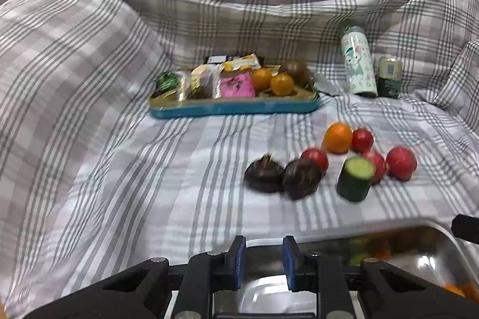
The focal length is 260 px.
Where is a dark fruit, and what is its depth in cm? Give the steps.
Pixel: (265, 173)
Opposite edges: (251, 162), (280, 191)
Span in the image = √((280 − 251)² + (191 − 162)²) = 41 px
Physical span ≈ 4.4 cm
Distance from the camera = focal length × physical span ÷ span in the image = 260 × 4.4 ÷ 41 = 27.9 cm
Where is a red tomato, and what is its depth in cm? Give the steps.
Pixel: (316, 155)
Opposite edges: (306, 149), (328, 166)
Span in the image = √((328 − 306)² + (166 − 149)²) = 28 px
Physical span ≈ 3.2 cm
Distance from the camera = focal length × physical span ÷ span in the image = 260 × 3.2 ÷ 28 = 29.7 cm
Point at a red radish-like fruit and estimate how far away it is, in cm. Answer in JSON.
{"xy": [401, 161], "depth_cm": 28.5}
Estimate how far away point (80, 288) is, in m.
0.127
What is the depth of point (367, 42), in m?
0.500
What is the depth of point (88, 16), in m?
0.336
